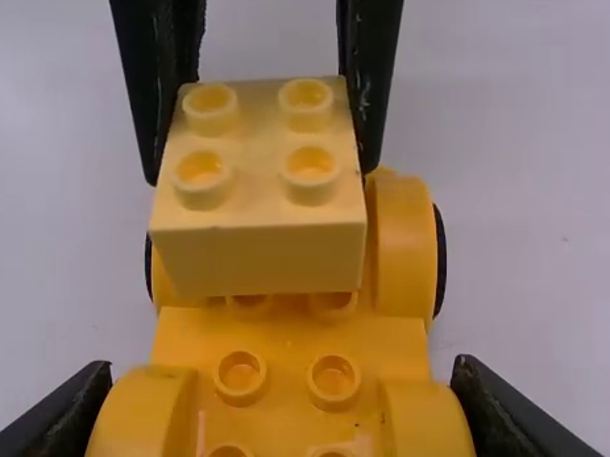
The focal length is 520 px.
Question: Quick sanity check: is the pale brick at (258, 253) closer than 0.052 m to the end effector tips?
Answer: Yes.

